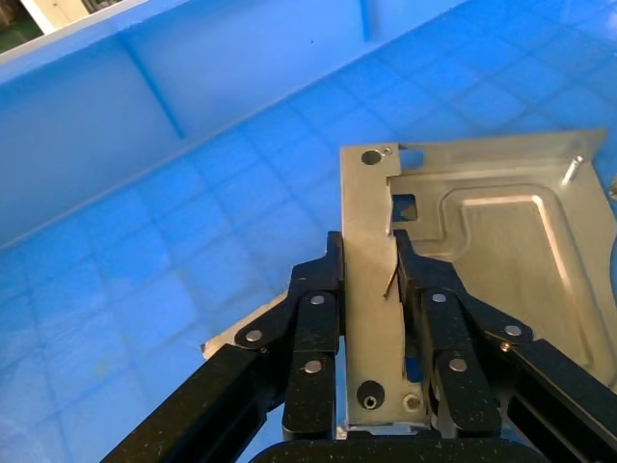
Judging from the image, how far is the surface at <377, 284> from the surface at <26, 363>, in mm? No need to be exact. Number only.
Answer: 186
Locate a plate with one point.
Answer: <509, 250>
The surface at <445, 326> is how far from the camera, in mm? No need to be exact. Number only.
Answer: 107
